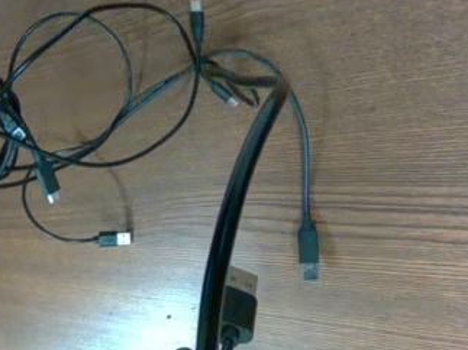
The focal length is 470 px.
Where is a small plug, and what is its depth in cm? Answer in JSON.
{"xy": [306, 230], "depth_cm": 34.0}
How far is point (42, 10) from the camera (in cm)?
46.4
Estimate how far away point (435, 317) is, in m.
0.309
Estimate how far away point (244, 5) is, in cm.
34.4
